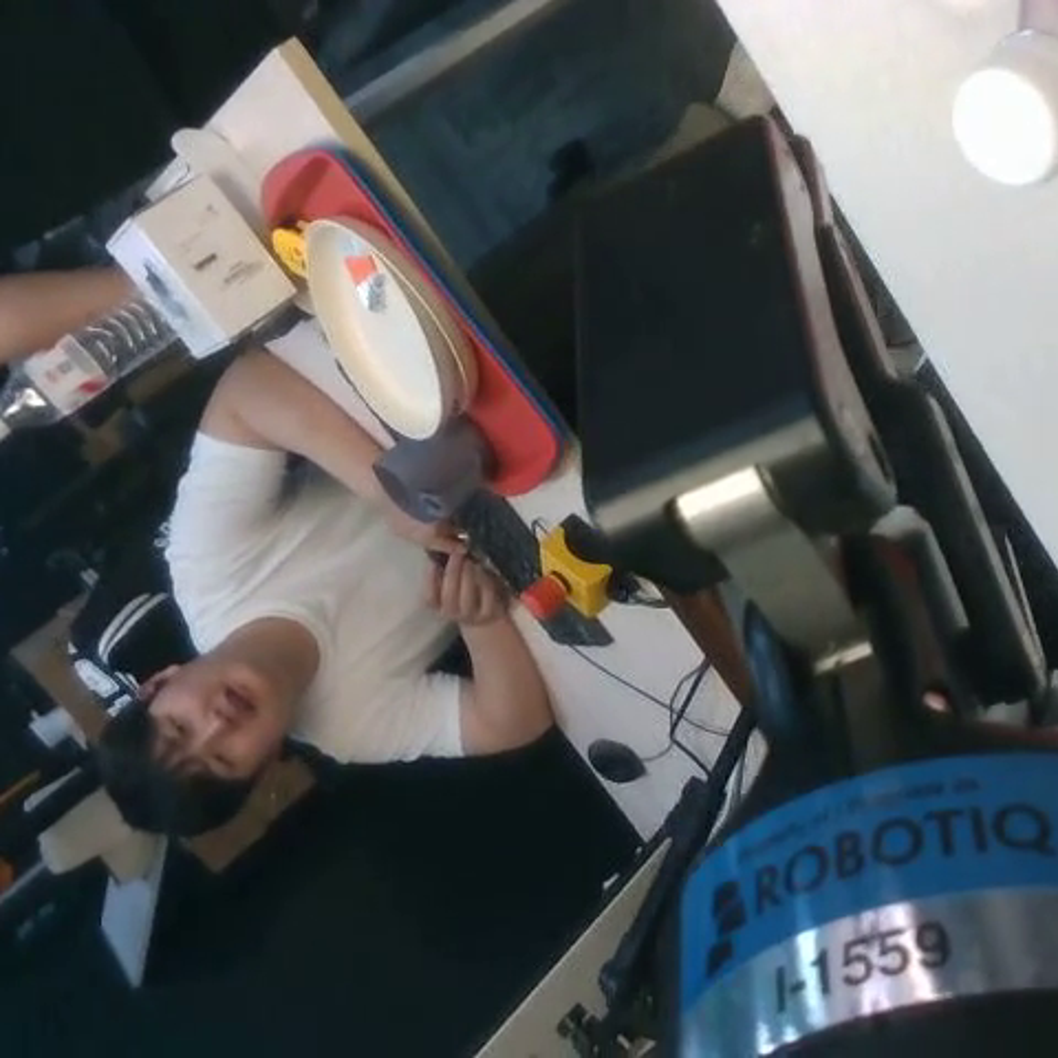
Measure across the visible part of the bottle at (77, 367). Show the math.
Physical size: about 6.5 cm
Edge pixels: (62, 338), (94, 398)
Size in the image = sqrt((94 - 62)^2 + (398 - 338)^2) = 68 px
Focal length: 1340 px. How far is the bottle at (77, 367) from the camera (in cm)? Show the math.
Distance = focal length * physical size / size in the image = 1340 * 6.5 / 68 = 128.1 cm
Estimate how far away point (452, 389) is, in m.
1.274
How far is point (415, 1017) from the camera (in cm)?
300.8
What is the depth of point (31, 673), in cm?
315.3
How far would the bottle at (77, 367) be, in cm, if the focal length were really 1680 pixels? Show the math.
Distance = focal length * physical size / size in the image = 1680 * 6.5 / 68 = 160.6 cm
